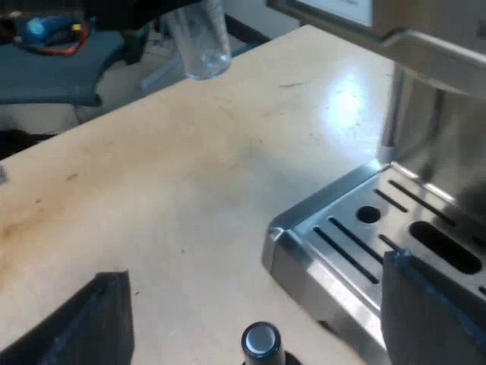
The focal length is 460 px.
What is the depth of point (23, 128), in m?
2.076
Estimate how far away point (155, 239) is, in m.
0.452
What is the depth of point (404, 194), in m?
0.374
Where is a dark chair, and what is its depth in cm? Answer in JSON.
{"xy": [53, 68], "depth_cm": 135.5}
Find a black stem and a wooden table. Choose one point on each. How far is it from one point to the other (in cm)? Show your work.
Black stem: pixel (262, 340), depth ≈ 28.3 cm
Wooden table: pixel (190, 175), depth ≈ 51.6 cm
Difference across the image ≈ 13.1 cm
Depth difference = 51.6 - 28.3 = 23.3 cm
Total distance = √(difference across the image² + depth difference²) = √(13.1² + 23.3²) = 26.7 cm
